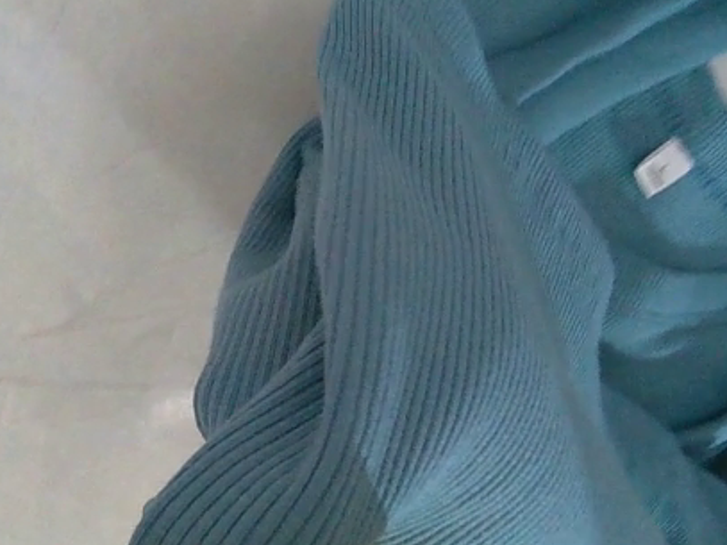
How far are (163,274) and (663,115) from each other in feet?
0.525

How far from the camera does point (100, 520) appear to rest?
23.0 centimetres

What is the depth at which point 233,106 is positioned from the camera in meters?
0.196

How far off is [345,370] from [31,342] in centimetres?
15.9

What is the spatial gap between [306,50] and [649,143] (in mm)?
112

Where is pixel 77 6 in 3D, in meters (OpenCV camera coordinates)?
(-0.074, -0.069, 0.178)

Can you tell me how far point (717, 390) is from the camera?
0.266 metres

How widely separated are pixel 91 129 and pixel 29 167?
0.021 meters

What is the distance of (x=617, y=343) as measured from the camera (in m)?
0.251

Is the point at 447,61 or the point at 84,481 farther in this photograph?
the point at 84,481

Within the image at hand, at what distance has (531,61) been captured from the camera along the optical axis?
0.209 m

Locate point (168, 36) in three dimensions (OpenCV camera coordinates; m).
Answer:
(-0.052, -0.063, 0.185)

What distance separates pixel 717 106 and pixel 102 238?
190 millimetres

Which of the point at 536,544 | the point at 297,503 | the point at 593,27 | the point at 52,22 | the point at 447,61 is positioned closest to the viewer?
the point at 297,503

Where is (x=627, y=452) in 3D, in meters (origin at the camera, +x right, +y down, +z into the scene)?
(0.092, 0.064, 0.254)

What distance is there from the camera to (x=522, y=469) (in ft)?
0.320

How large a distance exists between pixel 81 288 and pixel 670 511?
8.48 inches

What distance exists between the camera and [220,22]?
18.8cm

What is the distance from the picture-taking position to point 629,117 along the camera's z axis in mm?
228

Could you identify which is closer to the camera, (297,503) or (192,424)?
(297,503)

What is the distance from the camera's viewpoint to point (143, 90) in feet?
0.618

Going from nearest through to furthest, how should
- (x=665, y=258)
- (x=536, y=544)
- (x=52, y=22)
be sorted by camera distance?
(x=536, y=544), (x=52, y=22), (x=665, y=258)

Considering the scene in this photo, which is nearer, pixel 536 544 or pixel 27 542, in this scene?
pixel 536 544
